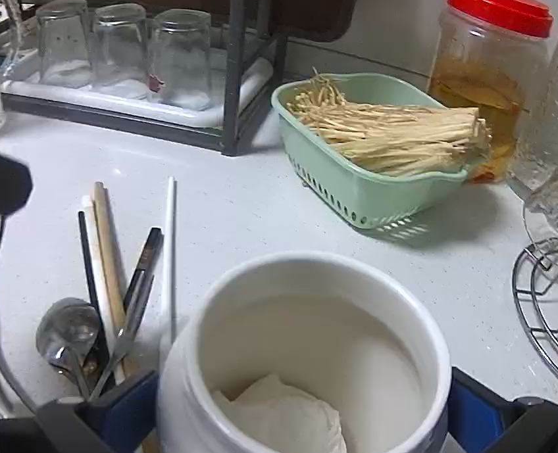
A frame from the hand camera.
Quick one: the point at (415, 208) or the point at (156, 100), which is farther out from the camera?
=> the point at (156, 100)
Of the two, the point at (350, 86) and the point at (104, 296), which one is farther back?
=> the point at (350, 86)
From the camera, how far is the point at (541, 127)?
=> approx. 0.365 meters
